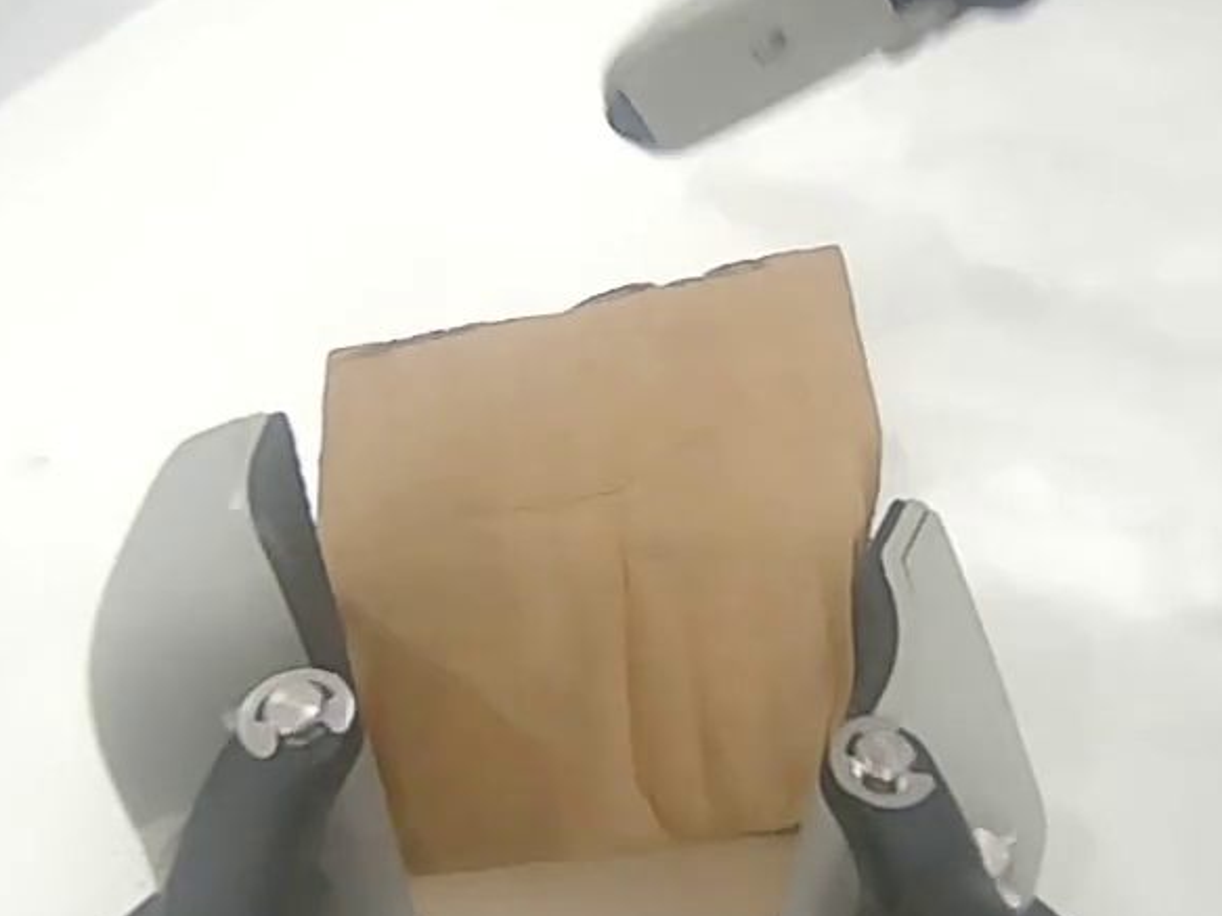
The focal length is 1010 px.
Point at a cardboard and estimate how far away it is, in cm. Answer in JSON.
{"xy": [596, 529], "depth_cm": 13.1}
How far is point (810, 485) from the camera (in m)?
0.13
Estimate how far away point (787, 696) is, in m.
0.12
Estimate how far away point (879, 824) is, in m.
0.09
